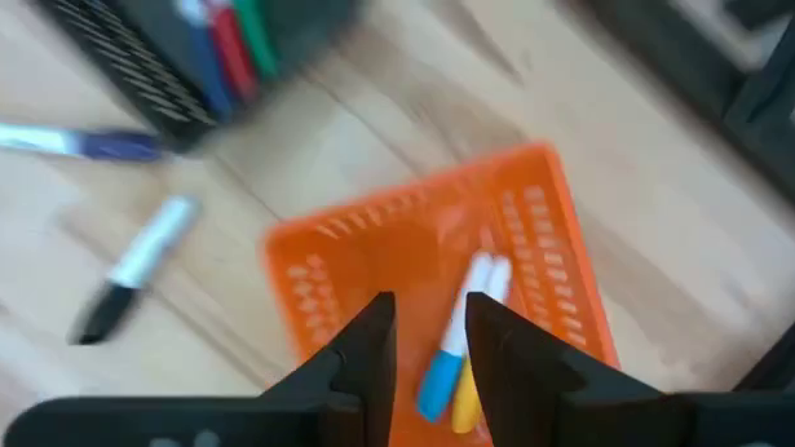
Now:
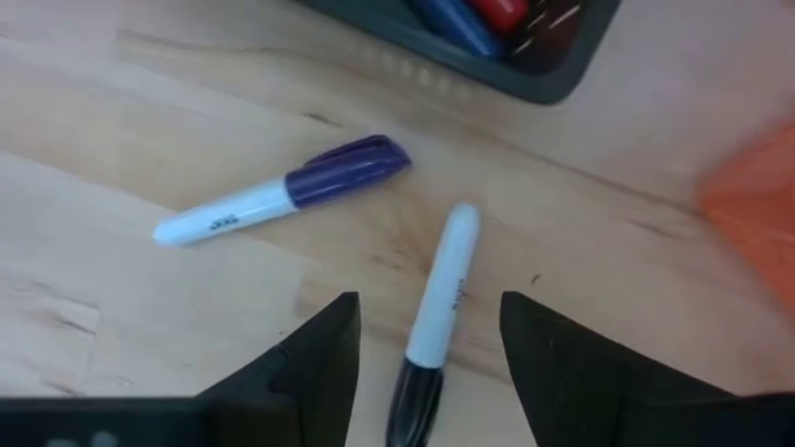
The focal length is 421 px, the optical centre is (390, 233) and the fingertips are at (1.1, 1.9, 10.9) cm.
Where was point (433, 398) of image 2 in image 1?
[120, 309]
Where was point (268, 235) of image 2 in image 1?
[56, 165]
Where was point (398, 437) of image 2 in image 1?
[94, 329]
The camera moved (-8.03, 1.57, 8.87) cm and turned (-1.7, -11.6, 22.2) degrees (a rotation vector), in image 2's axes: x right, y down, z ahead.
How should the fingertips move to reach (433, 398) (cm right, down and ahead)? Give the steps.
In image 1: (120, 309)
Lens distortion: small
Corrected for the turn = (120, 309) rotated by (1.7, 11.6, -22.2) degrees = (267, 362)
Disparity in x = 267 - 433 = -166 px
Pixels from centre = 267 - 390 = -123 px
Depth = (focal length * move right - pixels from centre * move ahead) / disparity = (421 * (-8.03) - (-123) * 8.87) / (-166) = (-3380.63 - (-1091.01)) / (-166) = -2289.62 / (-166) = 13.8 cm
Right of the camera = (x - centre x) * depth / focal length = (433 - 390) * 13.8 / 421 = 1.4 cm
Down from the camera = (y - centre y) * depth / focal length = (398 - 233) * 13.8 / 421 = 5.4 cm
From the fingertips = (right, down, depth) - fingertips = (1.4, 5.4, 13.8) - (1.1, 1.9, 10.9) = (0.3, 3.5, 2.9) cm
Between the fingers? no
